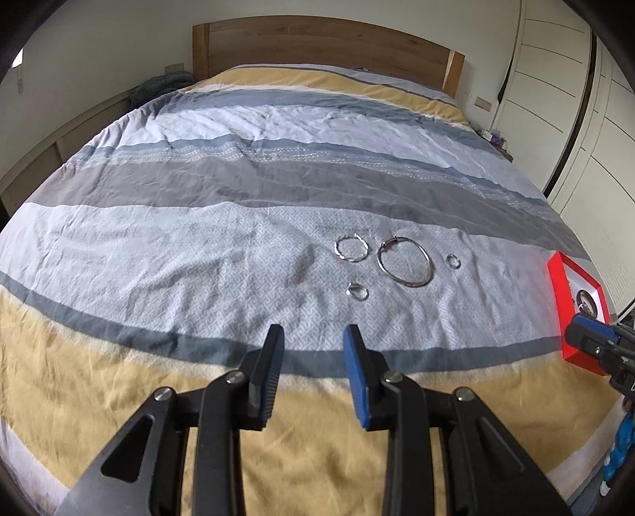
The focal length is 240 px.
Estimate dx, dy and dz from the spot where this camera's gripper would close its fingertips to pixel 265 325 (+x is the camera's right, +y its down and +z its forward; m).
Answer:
(-0.041, 0.014, 0.068)

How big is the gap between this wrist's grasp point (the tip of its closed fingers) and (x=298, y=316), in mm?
79

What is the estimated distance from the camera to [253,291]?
217mm

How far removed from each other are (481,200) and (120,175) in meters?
0.731

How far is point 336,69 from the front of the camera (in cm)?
100.8

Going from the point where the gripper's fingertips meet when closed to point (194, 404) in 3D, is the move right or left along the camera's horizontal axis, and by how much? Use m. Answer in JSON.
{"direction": "left", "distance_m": 0.040}

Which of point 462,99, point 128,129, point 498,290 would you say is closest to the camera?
point 498,290

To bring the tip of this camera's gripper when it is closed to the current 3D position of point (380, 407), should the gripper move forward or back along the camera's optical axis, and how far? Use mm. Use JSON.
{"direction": "back", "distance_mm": 63}

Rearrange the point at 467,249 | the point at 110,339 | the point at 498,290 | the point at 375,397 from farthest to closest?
the point at 467,249 > the point at 498,290 > the point at 110,339 > the point at 375,397

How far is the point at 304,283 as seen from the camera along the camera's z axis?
22.8 centimetres

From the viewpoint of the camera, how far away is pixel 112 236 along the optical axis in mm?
240

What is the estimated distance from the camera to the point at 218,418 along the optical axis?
56 millimetres

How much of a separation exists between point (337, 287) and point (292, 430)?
136 millimetres

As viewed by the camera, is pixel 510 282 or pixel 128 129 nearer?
pixel 510 282

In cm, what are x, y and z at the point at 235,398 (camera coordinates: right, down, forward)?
(-2.6, 4.3, 6.9)

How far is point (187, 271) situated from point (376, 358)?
201 millimetres

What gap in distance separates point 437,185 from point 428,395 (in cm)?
44.2

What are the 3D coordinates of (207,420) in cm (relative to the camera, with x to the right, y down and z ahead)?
(-3.0, 4.4, 5.4)

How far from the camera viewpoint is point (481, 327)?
8.61 inches

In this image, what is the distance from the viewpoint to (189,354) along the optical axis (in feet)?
0.567

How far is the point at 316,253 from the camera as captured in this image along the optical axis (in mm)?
253

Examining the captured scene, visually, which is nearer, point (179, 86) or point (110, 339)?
point (110, 339)

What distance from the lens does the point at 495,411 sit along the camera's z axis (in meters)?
0.155

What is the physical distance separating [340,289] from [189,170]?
0.329m

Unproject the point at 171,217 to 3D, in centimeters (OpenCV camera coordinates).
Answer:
(-18.5, -6.4, 27.3)

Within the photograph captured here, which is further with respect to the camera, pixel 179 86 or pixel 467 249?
pixel 179 86

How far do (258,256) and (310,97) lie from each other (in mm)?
852
